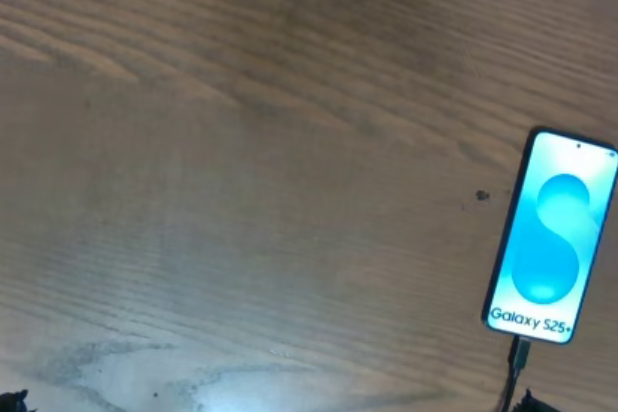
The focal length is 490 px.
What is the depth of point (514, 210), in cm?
37.5
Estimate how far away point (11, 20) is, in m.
0.335
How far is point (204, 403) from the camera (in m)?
0.372
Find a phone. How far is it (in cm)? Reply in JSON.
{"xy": [570, 168], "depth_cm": 37.2}
